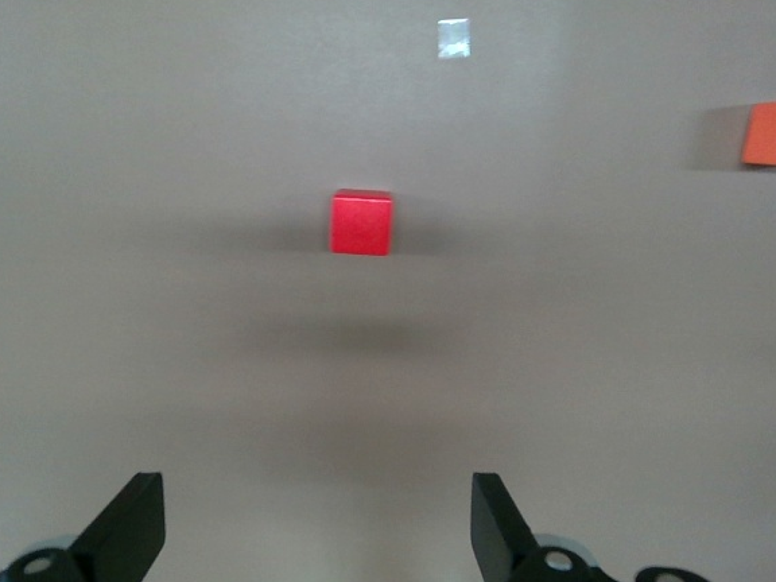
Q: 0.03 m: is the red block at (361, 221) wider than that? (Y/N)
A: Y
Q: Estimate the distance that separates the orange block at (759, 125) and the red block at (361, 221). Use a full sentence.
A: Going straight from the orange block at (759, 125) to the red block at (361, 221) covers 0.343 m.
